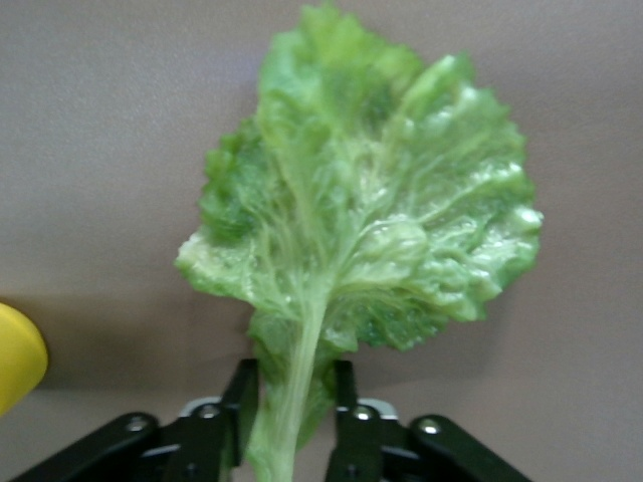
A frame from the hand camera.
### From the camera, how far is point (610,260)?
0.148 metres.

### Point (561,190) — depth?
0.140 metres.

### Give the depth of point (578,199) relative to the camera.
0.141 metres.

### Report the depth value at point (248,398).
0.140 metres.

### How far does the camera sit from point (585,141)?
0.134 metres.

### Along the viewing direction, how far away is point (88,83)?
0.134 metres.

### Is point (259,314) more distant from the camera than 0.3 metres?
No.

